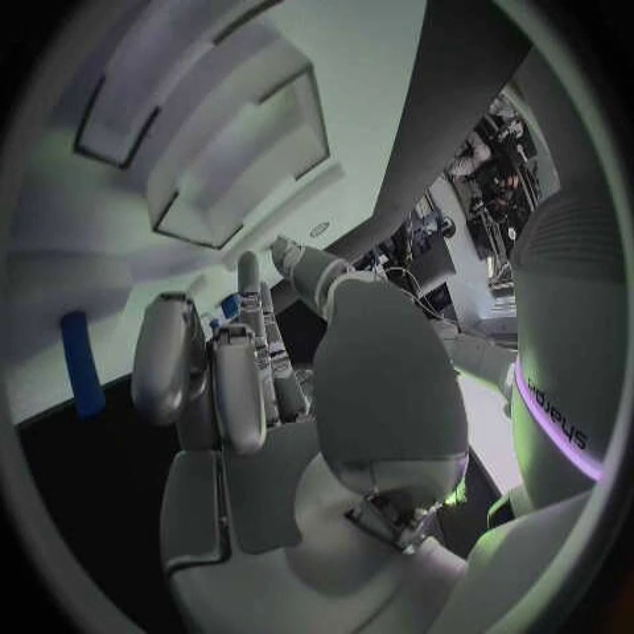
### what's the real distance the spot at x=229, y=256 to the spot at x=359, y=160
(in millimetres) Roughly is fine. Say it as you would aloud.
One hundred seventeen millimetres

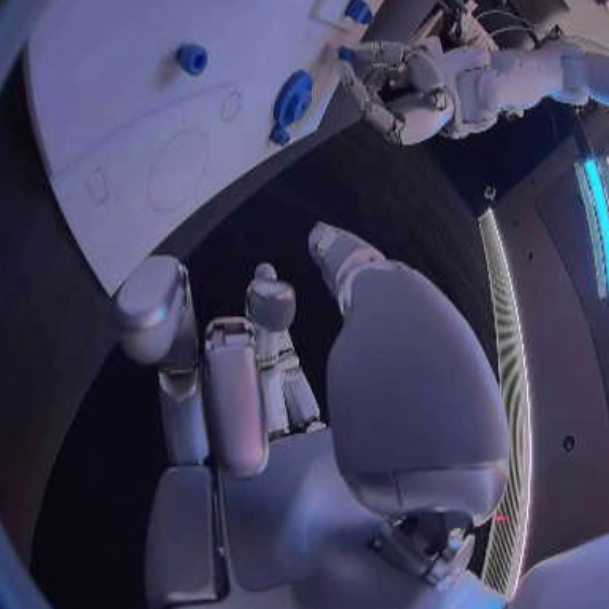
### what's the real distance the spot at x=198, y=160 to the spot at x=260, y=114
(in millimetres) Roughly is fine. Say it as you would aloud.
Eighty-one millimetres

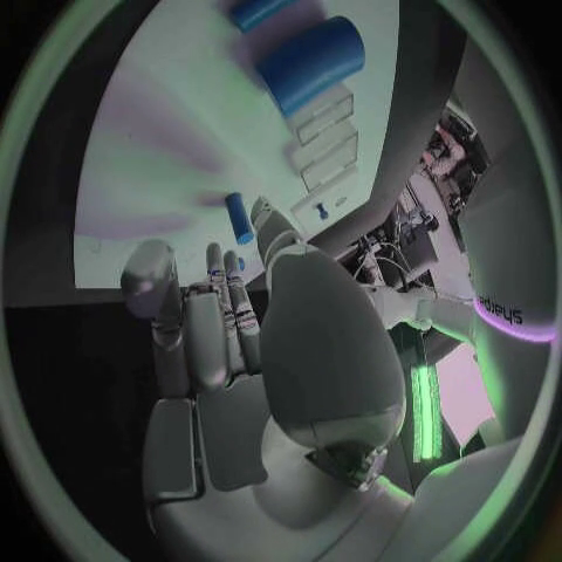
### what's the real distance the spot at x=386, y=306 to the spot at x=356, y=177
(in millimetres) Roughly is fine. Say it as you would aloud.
Three hundred one millimetres

